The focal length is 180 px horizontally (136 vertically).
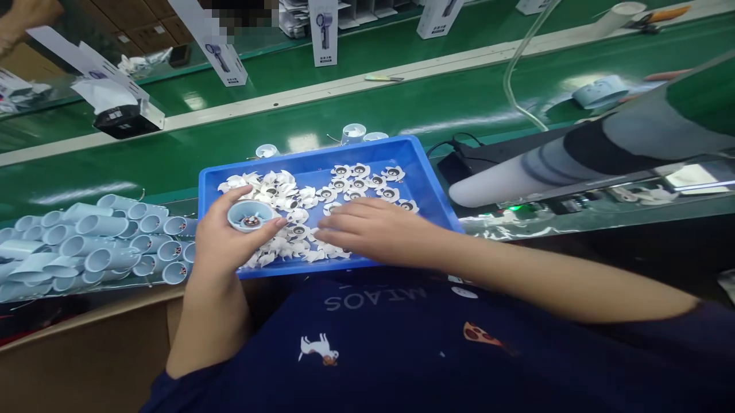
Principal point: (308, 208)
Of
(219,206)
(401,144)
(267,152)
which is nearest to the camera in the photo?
(219,206)

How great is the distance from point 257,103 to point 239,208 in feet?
1.755

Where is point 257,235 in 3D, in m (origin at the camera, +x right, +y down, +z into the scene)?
(-0.055, 0.039, 0.194)

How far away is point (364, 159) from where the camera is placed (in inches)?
16.38

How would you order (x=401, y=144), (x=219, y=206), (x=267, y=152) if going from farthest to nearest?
(x=267, y=152) > (x=401, y=144) > (x=219, y=206)

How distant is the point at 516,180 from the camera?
18.7 centimetres

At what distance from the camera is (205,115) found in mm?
572

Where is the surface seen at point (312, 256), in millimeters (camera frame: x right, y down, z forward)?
(8, 119, 336)

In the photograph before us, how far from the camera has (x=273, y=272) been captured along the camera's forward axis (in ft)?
0.992

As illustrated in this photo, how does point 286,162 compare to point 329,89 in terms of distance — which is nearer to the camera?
point 286,162

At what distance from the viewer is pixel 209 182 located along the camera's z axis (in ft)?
1.300

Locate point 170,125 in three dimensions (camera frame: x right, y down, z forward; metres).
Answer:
(-0.455, -0.357, 0.594)

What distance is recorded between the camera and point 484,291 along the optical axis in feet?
0.652

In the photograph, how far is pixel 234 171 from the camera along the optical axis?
15.90 inches

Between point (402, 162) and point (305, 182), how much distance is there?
0.215 metres

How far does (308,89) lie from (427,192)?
52.5cm

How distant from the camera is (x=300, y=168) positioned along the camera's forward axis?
416 millimetres

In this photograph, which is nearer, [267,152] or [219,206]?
[219,206]

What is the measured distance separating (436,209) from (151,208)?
0.603m

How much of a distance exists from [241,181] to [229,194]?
7.50 inches

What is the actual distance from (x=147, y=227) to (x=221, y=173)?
231 mm

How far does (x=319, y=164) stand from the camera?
413mm

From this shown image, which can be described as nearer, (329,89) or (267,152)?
(267,152)
